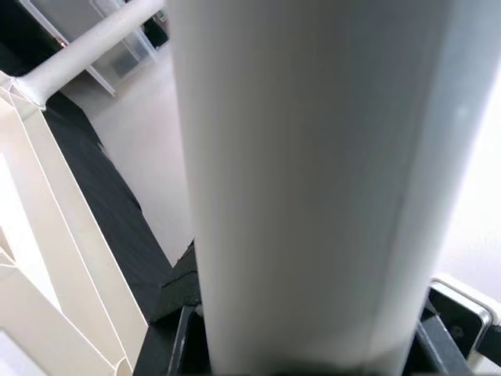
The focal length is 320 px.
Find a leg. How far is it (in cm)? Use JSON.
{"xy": [313, 180], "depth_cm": 4.3}
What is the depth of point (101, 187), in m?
0.544
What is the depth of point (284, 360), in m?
0.054
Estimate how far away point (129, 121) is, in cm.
77.9
